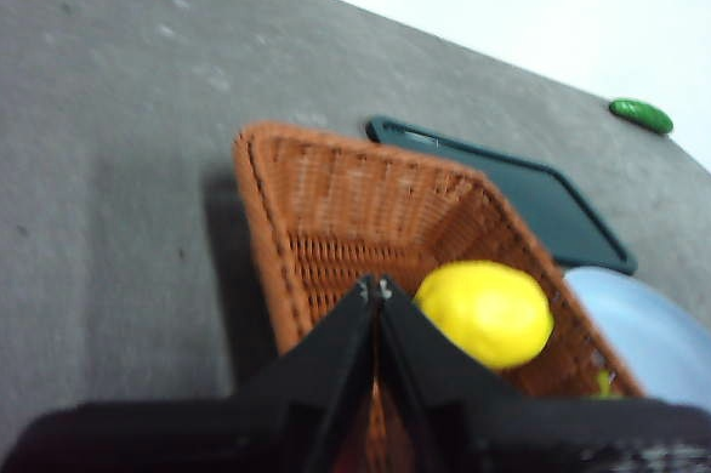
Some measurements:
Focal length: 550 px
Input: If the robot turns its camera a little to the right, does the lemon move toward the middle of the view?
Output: yes
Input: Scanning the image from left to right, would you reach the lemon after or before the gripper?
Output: after
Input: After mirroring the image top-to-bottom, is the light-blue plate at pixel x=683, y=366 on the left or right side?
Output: right
